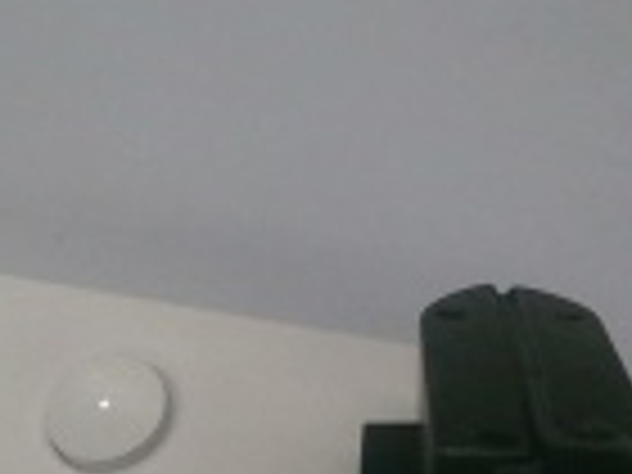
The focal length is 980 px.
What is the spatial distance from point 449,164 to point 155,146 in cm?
5.4

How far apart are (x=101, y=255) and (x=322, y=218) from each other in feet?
0.126

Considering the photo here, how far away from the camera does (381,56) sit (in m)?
0.201

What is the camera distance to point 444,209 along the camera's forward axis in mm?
175

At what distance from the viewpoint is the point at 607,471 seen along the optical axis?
73mm

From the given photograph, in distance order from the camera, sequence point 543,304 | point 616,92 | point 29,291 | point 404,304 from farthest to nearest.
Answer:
point 616,92
point 404,304
point 29,291
point 543,304

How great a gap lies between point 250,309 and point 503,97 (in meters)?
0.068

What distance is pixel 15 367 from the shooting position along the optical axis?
0.398 feet

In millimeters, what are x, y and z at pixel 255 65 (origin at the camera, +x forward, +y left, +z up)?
(200, 12, 34)

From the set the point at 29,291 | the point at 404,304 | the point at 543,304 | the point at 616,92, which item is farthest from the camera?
the point at 616,92

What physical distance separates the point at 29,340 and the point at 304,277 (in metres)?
0.055

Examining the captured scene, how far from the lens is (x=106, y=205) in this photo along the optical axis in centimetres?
17.8

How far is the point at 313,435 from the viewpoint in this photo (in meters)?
0.114

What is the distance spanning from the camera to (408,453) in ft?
0.285

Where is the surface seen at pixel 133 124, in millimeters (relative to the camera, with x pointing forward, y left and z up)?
(190, 34, 21)

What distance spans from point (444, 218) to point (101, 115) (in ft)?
0.226

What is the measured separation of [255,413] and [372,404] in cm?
1.4

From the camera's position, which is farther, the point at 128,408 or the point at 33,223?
the point at 33,223

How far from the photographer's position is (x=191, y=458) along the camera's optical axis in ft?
0.371

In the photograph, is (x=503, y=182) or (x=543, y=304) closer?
(x=543, y=304)

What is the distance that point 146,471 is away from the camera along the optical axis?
0.112 metres

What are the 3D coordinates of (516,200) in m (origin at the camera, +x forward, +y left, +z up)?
(0.176, -0.036, 0.006)

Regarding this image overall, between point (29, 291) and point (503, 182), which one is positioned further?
point (503, 182)
